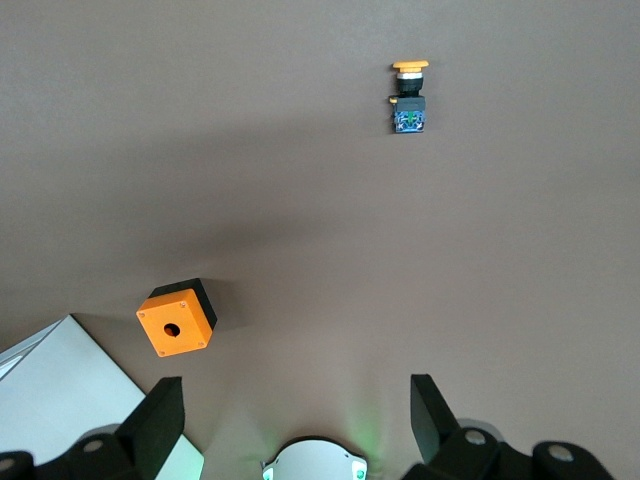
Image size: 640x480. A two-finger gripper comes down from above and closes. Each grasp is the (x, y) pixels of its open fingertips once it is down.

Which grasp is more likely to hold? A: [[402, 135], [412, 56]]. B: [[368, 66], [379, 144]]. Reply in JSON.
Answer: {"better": "A", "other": "misses"}

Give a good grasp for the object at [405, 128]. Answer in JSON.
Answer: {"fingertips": [[380, 98], [429, 96]]}

